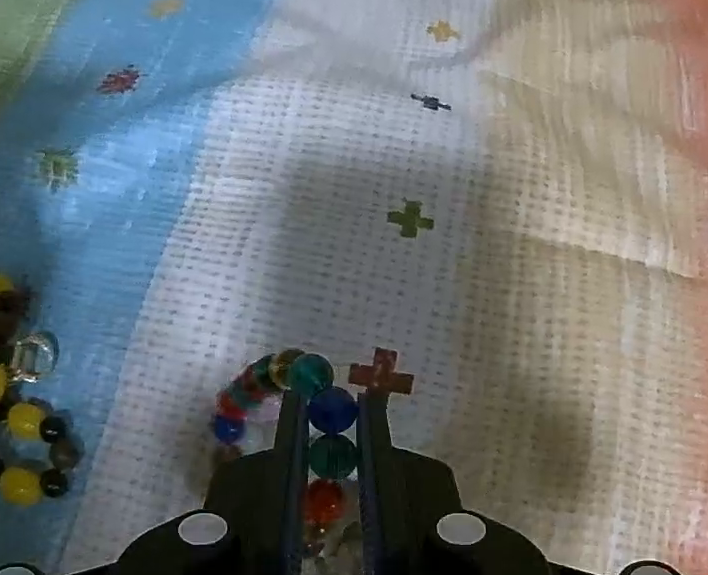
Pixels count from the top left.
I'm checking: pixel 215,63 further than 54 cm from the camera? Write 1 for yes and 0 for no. 0
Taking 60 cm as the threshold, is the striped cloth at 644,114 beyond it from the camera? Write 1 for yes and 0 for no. 0
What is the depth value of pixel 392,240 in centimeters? 21.4
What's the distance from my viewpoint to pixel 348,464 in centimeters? 12.1
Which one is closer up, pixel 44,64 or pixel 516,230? pixel 516,230
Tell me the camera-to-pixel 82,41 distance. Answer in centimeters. 27.2
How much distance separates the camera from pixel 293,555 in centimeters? 8.0
